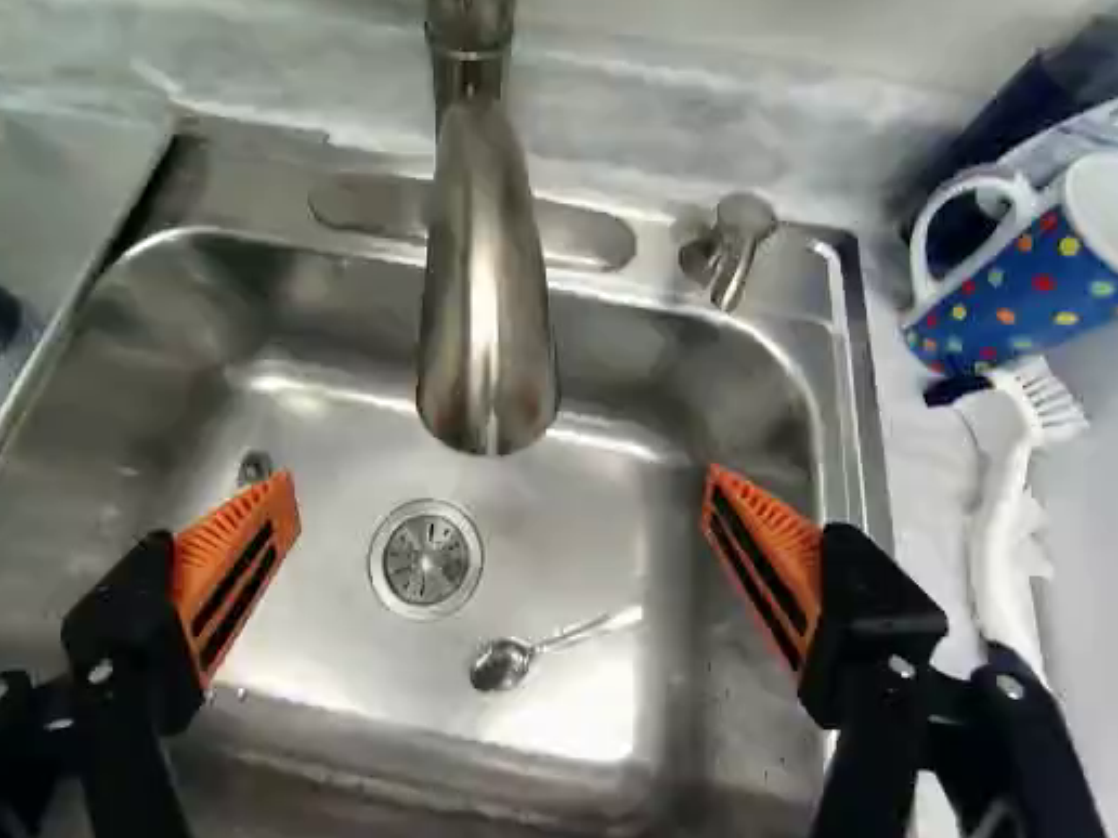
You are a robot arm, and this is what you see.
Is the round drain narrower than a width of 6 inches?

yes

In the image, to move the faucet to the round drain, is the direction down or up?

down

hey, quick one: if someone slid the round drain over to the faucet, would it be getting closer to the camera or farther from it?

closer

